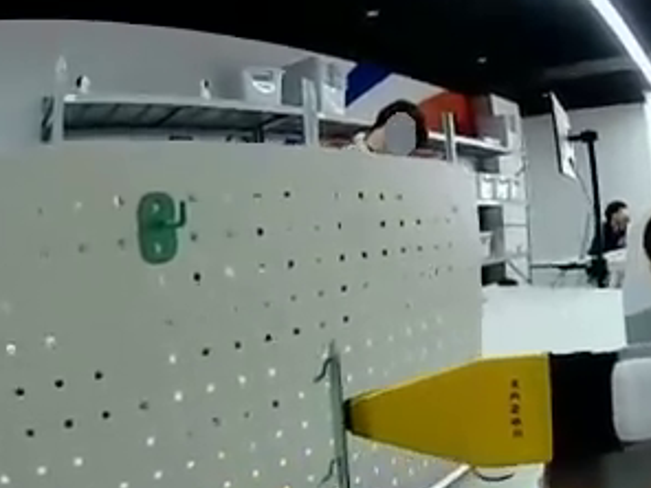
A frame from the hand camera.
**Question:** which one is more distant the point at [438, 412] or the pegboard near [34, 394]
**Answer:** When the point at [438, 412] and the pegboard near [34, 394] are compared by camera distance, the farther is the pegboard near [34, 394].

**Question:** which one is more distant the point at [36, 53] or the point at [630, 51]
**Answer:** When the point at [36, 53] and the point at [630, 51] are compared by camera distance, the farther is the point at [630, 51].

**Question:** which one is more distant the point at [225, 249] or the point at [150, 91]
**Answer:** When the point at [225, 249] and the point at [150, 91] are compared by camera distance, the farther is the point at [150, 91].

**Question:** which one is more distant the point at [539, 132] or the point at [489, 234]
**Answer:** When the point at [539, 132] and the point at [489, 234] are compared by camera distance, the farther is the point at [539, 132].

**Question:** Estimate how far the point at [36, 53] lies from the pegboard near [34, 394] in the physical scene. In cm, please.
**Answer:** The pegboard near [34, 394] and the point at [36, 53] sit about 281 centimetres from each other.

**Question:** Let me check the distance from the point at [489, 234] to the point at [438, 412]. In cm, please.
**Answer:** The direct distance between the point at [489, 234] and the point at [438, 412] works out to 436 centimetres.

**Question:** Compute the norm of the vector from the point at [225, 249] to the point at [539, 132]. In cm, please.
**Answer:** The real-world distance between the point at [225, 249] and the point at [539, 132] is approximately 548 centimetres.

**Question:** What's the 3D distance the point at [150, 91] to the point at [630, 51] (cm)?
**Answer:** Measured in 3D, the distance from the point at [150, 91] to the point at [630, 51] is 390 centimetres.

